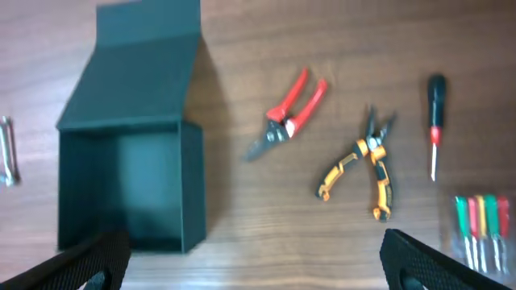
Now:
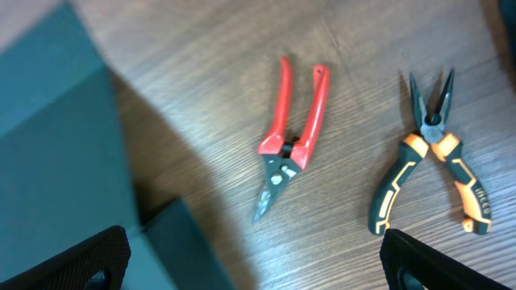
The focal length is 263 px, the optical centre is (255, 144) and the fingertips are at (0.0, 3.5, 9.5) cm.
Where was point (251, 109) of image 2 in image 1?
[273, 90]
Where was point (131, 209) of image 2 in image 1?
[181, 105]
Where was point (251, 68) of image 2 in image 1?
[284, 68]
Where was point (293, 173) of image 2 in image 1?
[282, 137]
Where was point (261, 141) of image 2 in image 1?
[270, 109]
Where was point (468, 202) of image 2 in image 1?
[381, 195]
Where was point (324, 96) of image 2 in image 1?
[319, 97]
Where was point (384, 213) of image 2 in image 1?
[328, 183]
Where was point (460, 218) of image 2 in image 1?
[373, 207]
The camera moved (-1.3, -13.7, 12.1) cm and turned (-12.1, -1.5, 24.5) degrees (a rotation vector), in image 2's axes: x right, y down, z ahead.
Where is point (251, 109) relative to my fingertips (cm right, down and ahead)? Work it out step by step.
Match in image 1: (273, 90)
Lens distortion: small
Corrected for the turn = (273, 90) rotated by (12.1, 1.5, -24.5) degrees = (243, 26)
Disparity in y = 26 − 109 = -83 px
Pixels from centre = 26 − 144 = -118 px
Depth = (focal length × move down − pixels from centre × move ahead) ÷ disparity = (263 × (-13.7) − (-118) × 12.1) ÷ (-83) = (-3603.1 − (-1427.8)) ÷ (-83) = -2175.3 ÷ (-83) = 26.2 cm
Right of the camera = (x − centre x) × depth ÷ focal length = (251 − 255) × 26.2 ÷ 263 = -0.4 cm
Down from the camera = (y − centre y) × depth ÷ focal length = (109 − 144) × 26.2 ÷ 263 = -3.5 cm
From the fingertips = (right, down, depth) − fingertips = (-0.4, -3.5, 26.2) − (0.0, 3.5, 9.5) = (-0.4, -7.0, 16.7) cm
Would closing now pinch that exact spot? no
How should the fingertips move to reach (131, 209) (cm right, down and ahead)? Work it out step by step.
Match in image 1: (181, 105)
Lens distortion: small
Corrected for the turn = (181, 105) rotated by (12.1, 1.5, -24.5) degrees = (164, 83)
Disparity in y = 83 − 209 = -126 px
Pixels from centre = 83 − 144 = -61 px
Depth = (focal length × move down − pixels from centre × move ahead) ÷ disparity = (263 × (-13.7) − (-61) × 12.1) ÷ (-126) = (-3603.1 − (-738.1)) ÷ (-126) = -2865 ÷ (-126) = 22.7 cm
Right of the camera ≈ -10.9 cm
Down from the camera ≈ 5.7 cm
From the fingertips = (right, down, depth) − fingertips = (-10.9, 5.7, 22.7) − (0.0, 3.5, 9.5) = (-10.9, 2.2, 13.2) cm
Would closing now pinch that exact spot? no
